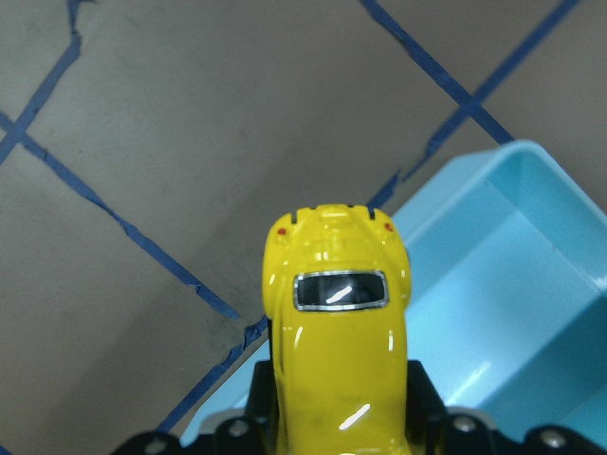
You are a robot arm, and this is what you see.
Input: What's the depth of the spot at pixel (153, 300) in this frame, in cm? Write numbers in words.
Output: Thirty-five centimetres.
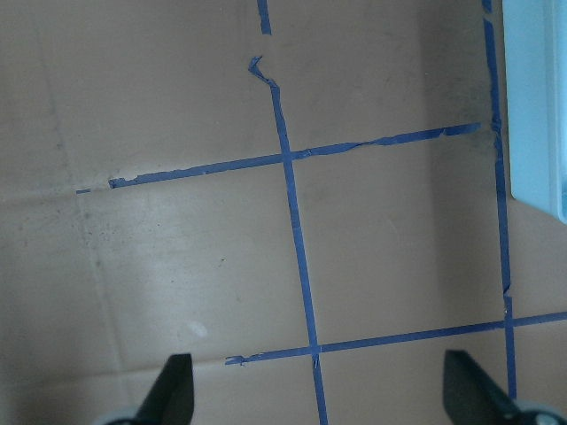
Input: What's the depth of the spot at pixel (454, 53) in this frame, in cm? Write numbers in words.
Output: Forty-five centimetres.
